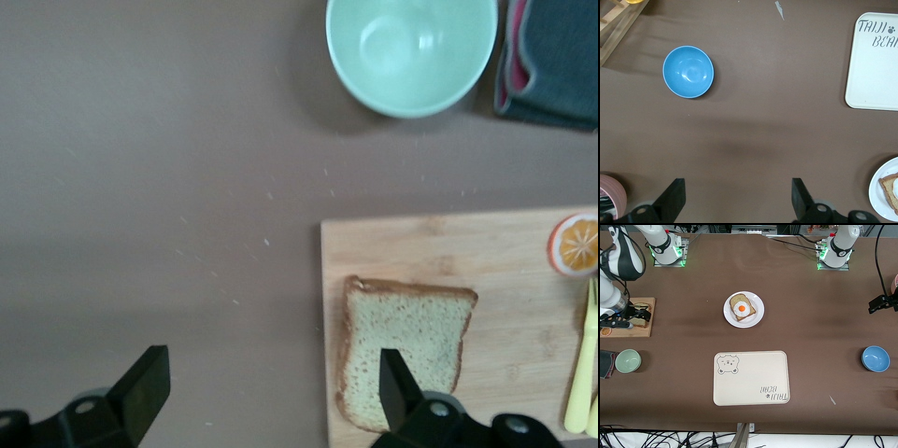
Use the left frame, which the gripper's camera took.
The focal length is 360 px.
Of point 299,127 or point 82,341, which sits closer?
point 299,127

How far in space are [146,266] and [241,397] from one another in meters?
0.154

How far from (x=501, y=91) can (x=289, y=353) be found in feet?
0.974

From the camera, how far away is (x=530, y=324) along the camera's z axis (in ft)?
1.108

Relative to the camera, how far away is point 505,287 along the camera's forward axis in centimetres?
32.9

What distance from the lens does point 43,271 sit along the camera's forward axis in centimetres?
31.4

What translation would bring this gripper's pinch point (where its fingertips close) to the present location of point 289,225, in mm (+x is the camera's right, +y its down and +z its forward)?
(1, -60, 157)

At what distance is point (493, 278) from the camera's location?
1.074 feet

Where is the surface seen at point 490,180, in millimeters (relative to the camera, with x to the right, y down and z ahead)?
(172, -41, 325)

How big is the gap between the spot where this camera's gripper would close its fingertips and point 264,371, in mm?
198

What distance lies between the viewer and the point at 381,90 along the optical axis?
11.15 inches

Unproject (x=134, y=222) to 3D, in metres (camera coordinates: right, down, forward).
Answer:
(-0.145, -0.003, 0.312)

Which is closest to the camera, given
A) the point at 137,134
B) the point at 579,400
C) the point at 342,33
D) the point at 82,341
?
the point at 342,33

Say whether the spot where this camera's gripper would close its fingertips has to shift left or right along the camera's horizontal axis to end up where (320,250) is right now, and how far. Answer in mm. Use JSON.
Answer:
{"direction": "right", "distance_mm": 29}

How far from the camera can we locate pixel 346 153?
1.026 feet

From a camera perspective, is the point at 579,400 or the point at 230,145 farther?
the point at 579,400

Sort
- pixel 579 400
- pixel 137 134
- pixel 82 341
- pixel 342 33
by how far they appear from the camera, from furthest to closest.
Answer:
pixel 579 400 → pixel 82 341 → pixel 137 134 → pixel 342 33

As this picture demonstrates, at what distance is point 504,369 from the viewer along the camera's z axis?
1.133 ft

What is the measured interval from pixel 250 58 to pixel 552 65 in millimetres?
240

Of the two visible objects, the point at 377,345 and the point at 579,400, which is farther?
the point at 579,400

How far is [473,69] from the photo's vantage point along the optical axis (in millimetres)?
258

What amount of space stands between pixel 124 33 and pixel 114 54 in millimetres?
19

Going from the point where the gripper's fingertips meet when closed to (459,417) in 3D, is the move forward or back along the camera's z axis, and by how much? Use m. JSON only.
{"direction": "back", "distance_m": 0.062}

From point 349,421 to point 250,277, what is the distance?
0.522ft

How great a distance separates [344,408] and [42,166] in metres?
0.334

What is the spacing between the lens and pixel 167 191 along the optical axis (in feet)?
1.014

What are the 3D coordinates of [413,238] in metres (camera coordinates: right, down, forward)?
(0.098, 0.011, 0.317)
